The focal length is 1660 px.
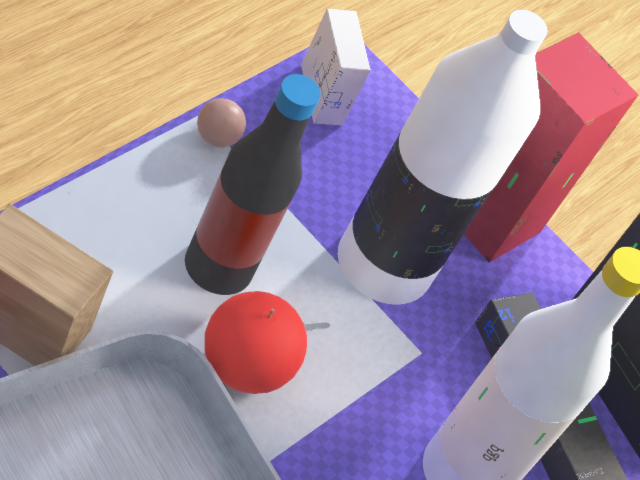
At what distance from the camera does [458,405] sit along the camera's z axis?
1294 mm

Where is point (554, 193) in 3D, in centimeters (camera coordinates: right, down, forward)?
(20.5, -4.1, 144.8)

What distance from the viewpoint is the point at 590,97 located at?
4.444ft

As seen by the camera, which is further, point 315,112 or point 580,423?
point 315,112

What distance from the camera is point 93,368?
1286 mm

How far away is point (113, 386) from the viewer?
128.9 centimetres

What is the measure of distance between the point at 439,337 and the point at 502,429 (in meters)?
0.199

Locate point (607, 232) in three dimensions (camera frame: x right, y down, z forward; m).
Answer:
(0.503, -0.013, 2.900)

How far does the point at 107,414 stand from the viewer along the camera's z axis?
50.14 inches

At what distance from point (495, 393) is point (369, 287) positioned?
220mm

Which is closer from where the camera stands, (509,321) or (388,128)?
(509,321)

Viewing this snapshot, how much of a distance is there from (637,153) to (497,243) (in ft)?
5.364

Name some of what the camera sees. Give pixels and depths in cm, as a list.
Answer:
- box (553,144): 137.0 cm

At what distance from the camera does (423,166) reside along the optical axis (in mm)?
1295

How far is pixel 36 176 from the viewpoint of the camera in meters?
2.583

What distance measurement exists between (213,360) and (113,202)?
187 millimetres

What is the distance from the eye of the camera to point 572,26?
10.463 ft

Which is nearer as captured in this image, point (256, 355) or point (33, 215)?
point (256, 355)
